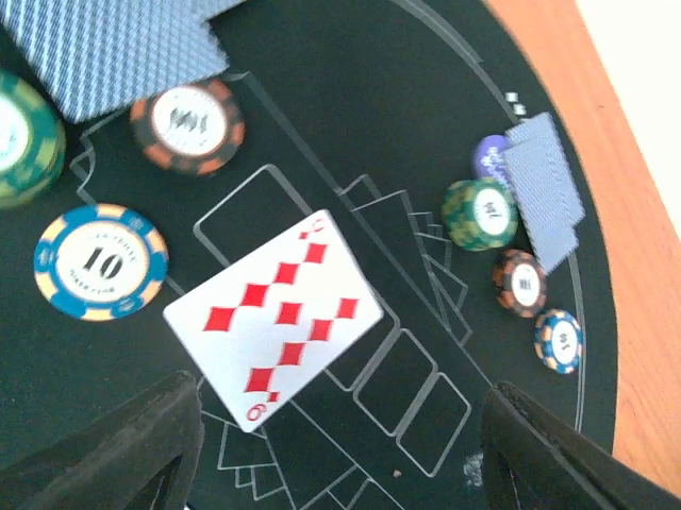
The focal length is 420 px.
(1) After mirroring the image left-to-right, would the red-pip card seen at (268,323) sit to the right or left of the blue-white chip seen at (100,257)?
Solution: Left
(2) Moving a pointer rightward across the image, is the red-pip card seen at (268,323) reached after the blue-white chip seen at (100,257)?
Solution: Yes
